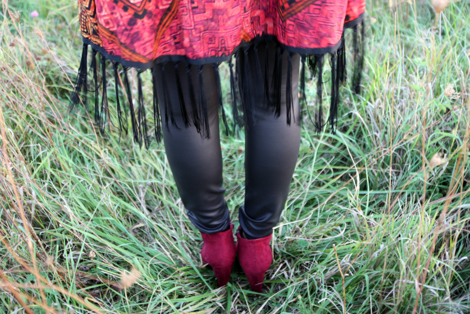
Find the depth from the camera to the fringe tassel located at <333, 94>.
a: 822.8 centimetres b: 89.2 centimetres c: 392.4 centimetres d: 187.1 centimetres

b

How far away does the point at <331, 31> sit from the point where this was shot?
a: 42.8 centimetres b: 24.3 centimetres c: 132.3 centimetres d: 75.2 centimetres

d

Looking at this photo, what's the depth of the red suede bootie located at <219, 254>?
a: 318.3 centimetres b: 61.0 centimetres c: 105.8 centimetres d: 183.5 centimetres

c

